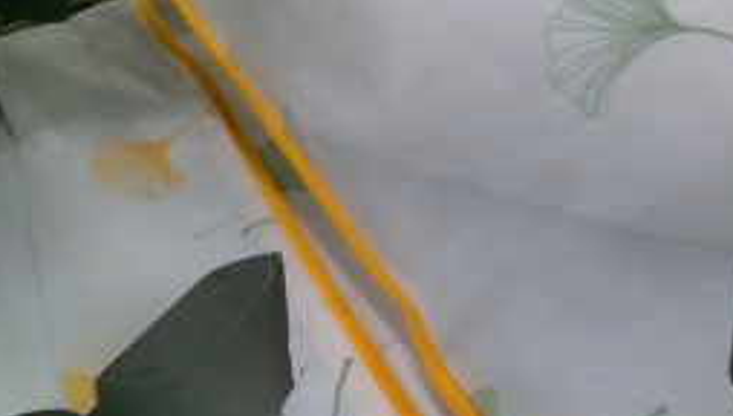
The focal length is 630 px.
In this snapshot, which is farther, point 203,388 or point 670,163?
point 670,163

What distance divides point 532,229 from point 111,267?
149mm

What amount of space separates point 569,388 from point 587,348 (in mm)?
15

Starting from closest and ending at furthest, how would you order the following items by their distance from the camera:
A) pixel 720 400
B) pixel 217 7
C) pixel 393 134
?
pixel 720 400, pixel 393 134, pixel 217 7

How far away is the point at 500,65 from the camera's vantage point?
261 millimetres

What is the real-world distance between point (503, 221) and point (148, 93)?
0.188m

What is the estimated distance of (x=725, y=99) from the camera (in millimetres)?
232

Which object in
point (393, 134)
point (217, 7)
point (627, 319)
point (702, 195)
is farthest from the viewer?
point (217, 7)

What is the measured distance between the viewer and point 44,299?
22.9 cm

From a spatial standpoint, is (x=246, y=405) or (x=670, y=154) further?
(x=670, y=154)

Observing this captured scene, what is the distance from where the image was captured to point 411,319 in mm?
190

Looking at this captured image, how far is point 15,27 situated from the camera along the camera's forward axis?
0.311 meters

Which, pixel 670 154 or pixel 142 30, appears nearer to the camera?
pixel 670 154

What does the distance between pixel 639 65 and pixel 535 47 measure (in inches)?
1.79

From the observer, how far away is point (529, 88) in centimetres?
25.8

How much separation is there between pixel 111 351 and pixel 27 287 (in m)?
0.049

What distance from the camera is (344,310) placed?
7.89 inches

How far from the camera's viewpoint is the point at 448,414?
0.167m

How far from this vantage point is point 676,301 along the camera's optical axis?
17.9 centimetres

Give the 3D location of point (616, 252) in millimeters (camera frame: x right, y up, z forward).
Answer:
(82, -15, 196)

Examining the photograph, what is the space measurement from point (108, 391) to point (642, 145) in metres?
0.212

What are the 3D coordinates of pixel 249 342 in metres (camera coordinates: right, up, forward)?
(-0.016, -0.019, 0.090)

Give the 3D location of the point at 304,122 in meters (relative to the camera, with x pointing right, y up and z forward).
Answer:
(-0.024, 0.034, 0.265)
